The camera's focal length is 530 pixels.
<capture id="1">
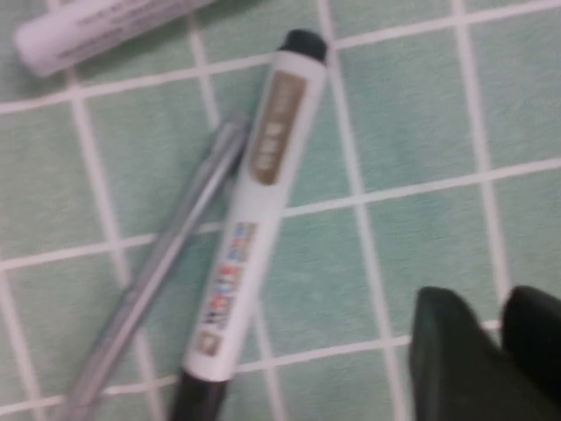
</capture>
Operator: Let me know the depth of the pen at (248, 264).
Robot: About 145 mm from the camera.
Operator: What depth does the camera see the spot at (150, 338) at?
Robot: It's 161 mm away.
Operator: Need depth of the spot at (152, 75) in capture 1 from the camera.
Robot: Looks like 152 mm.
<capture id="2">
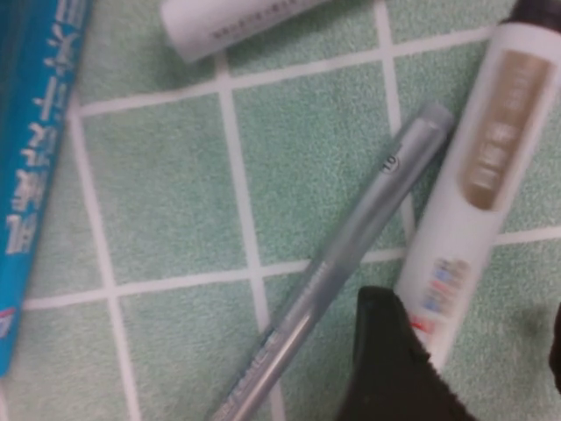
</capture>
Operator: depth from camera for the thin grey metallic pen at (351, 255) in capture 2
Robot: Roughly 119 mm from the viewpoint.
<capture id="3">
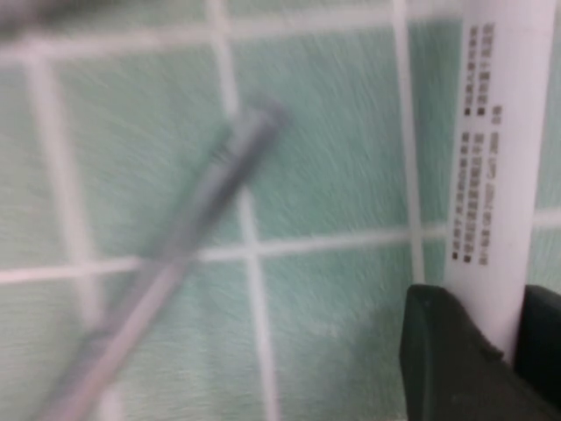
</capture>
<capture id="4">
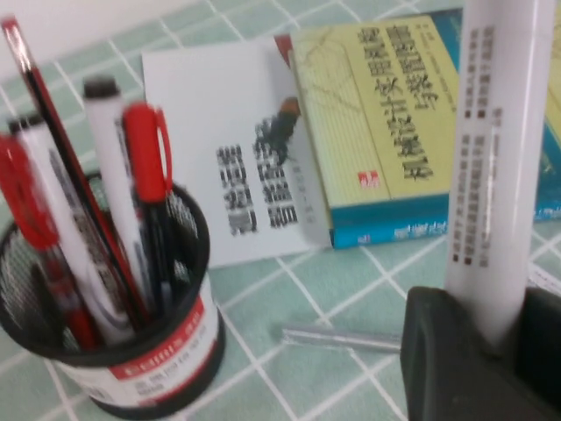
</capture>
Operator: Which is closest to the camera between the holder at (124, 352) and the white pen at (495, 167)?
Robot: The closer one is the white pen.
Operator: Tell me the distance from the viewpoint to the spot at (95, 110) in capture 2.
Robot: Approximately 127 mm.
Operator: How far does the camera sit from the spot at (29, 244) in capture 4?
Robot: The depth is 224 mm.
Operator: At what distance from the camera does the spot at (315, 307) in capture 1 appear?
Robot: Depth: 156 mm.
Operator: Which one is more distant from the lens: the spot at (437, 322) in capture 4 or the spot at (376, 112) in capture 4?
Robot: The spot at (376, 112) in capture 4 is more distant.
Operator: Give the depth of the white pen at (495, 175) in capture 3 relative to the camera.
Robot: Approximately 102 mm.
